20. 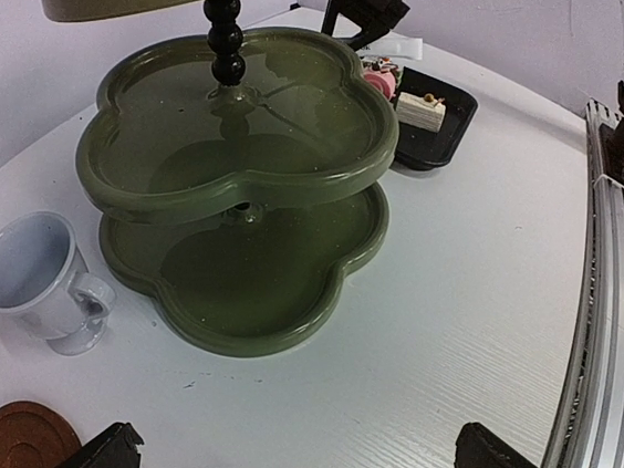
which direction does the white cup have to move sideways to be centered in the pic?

right

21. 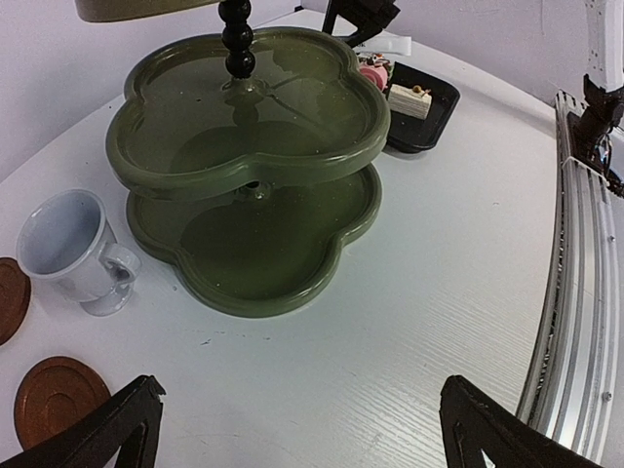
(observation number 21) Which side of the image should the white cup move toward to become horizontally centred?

right

